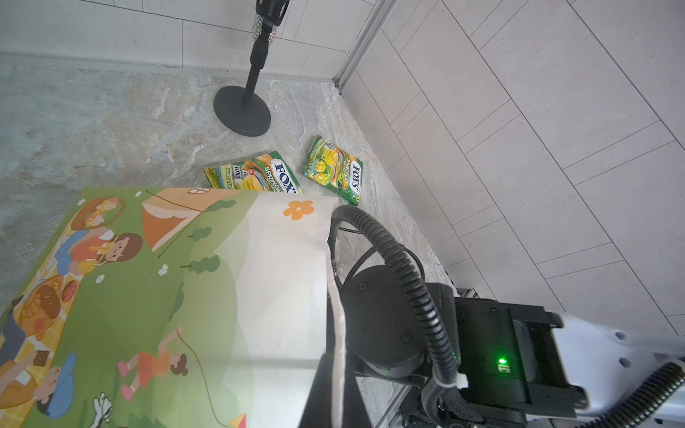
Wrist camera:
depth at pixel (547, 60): 18.1 inches
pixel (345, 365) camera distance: 3.3 inches
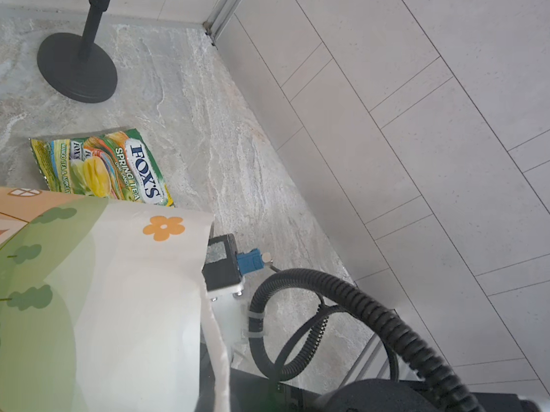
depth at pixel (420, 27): 23.4 inches
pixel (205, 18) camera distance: 29.8 inches
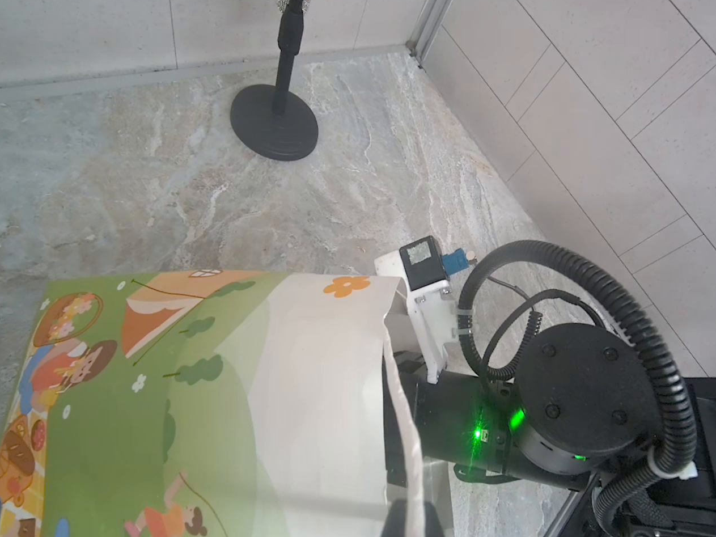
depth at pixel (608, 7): 20.6 inches
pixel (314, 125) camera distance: 21.8 inches
